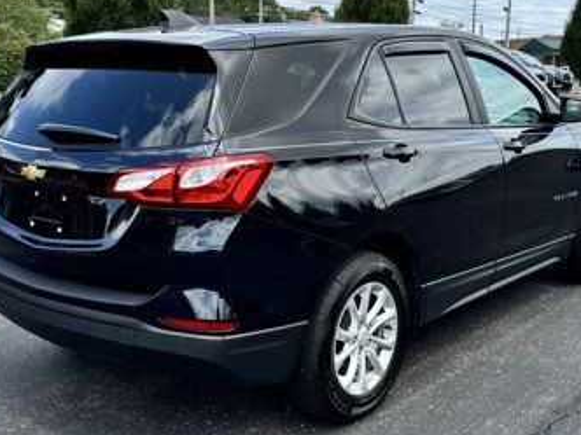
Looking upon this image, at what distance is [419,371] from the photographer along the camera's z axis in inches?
163

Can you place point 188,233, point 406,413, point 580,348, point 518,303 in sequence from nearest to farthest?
point 188,233
point 406,413
point 580,348
point 518,303

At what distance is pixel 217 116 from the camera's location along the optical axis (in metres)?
3.05

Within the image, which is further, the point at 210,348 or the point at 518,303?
the point at 518,303

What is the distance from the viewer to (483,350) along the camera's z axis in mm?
4431

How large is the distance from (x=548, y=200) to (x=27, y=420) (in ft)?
10.8

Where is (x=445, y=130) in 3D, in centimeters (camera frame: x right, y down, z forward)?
(79, -44, 408)

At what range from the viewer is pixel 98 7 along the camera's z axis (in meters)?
17.8

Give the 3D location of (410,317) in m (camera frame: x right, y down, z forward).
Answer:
(0.58, 0.49, 3.87)

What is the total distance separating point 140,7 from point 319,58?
15.7 metres

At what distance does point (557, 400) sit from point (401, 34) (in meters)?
1.93

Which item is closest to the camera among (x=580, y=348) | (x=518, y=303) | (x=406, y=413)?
(x=406, y=413)

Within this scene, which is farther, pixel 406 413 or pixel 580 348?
pixel 580 348

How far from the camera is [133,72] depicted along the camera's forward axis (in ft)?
10.9

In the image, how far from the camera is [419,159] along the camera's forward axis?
3782 mm

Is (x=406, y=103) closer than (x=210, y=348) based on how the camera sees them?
No

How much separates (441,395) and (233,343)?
51.7 inches

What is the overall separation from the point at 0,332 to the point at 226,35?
7.71 feet

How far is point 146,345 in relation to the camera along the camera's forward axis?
3.01 meters

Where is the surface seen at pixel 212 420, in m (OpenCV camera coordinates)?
(-0.35, 0.91, 3.55)

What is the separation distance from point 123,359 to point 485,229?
216 cm

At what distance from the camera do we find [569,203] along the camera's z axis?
522cm

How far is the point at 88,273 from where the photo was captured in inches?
124
